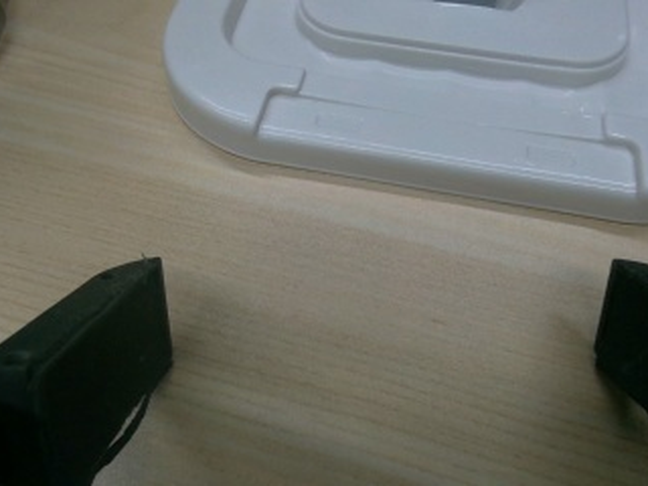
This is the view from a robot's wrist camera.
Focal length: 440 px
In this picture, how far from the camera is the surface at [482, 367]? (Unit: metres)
0.096 metres
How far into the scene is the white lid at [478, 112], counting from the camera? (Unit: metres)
0.123 metres
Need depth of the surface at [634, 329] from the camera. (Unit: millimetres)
72 millimetres
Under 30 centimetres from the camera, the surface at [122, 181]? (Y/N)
Y
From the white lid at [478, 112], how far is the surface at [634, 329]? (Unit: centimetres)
7.3 centimetres
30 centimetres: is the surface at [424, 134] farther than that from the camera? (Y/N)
N
